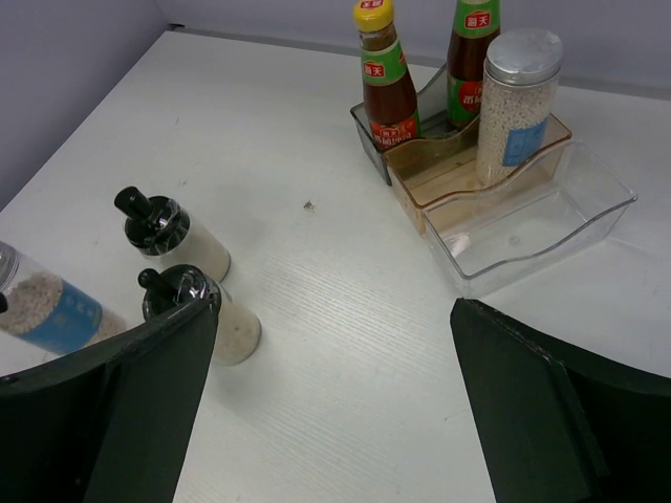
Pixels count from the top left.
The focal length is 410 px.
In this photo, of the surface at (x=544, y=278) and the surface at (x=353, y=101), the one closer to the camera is the surface at (x=544, y=278).
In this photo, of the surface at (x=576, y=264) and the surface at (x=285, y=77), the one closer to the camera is the surface at (x=576, y=264).
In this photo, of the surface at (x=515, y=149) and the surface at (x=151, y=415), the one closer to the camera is the surface at (x=151, y=415).
